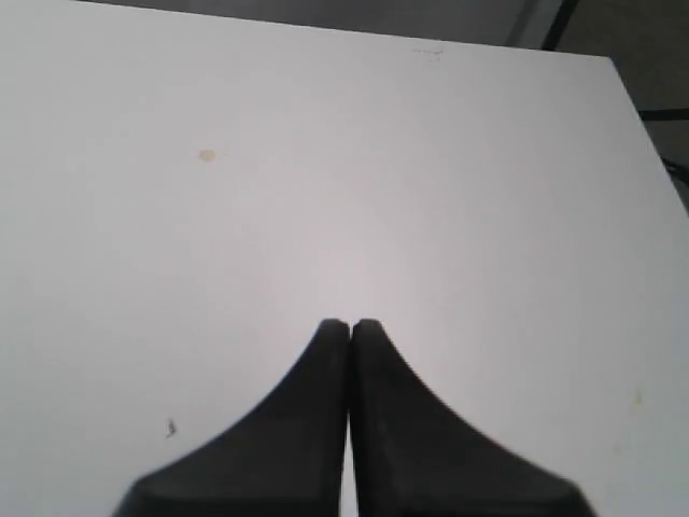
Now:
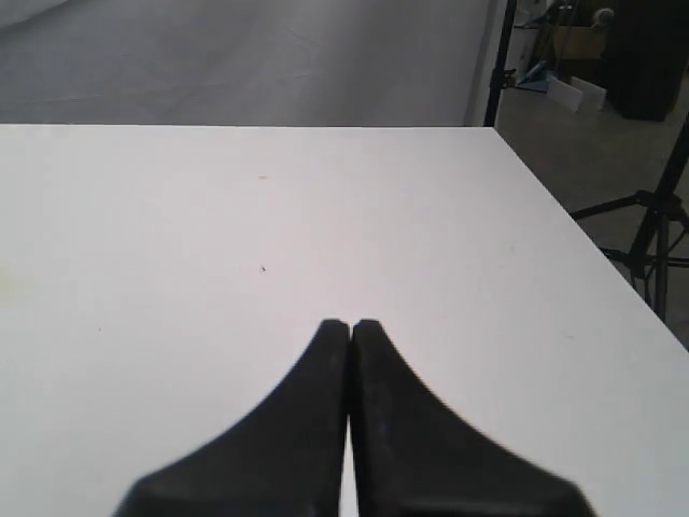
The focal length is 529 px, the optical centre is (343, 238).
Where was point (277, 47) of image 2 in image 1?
out of view
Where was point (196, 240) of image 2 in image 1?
[72, 329]
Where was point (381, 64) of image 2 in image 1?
out of view
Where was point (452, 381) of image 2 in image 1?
out of view
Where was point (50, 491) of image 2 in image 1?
out of view
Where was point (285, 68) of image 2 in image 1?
out of view
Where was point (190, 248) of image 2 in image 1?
[56, 351]
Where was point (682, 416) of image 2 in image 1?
out of view
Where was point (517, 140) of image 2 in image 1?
out of view
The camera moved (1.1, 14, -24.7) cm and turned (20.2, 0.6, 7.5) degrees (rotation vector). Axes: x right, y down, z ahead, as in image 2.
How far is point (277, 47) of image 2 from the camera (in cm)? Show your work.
Same point in image 1: out of view, so can't triangulate
Estimated depth ≈ 115.3 cm
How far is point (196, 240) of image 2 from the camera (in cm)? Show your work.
Same point in image 1: (72, 329)
Lens distortion: small
With the camera's turn undone = (72, 329) rotated by (-20.2, -0.6, -7.5) degrees = (53, 587)
Shift in y = 587 - 240 = 347 px
Pixels from centre = 587 - 238 = 349 px
Depth = (focal length * move down - pixels from centre * move ahead) / shift = (529 * 14 - 349 * (-24.7)) / 347 = (7406 - (-8620.3)) / 347 = 16026.3 / 347 = 46.2 cm
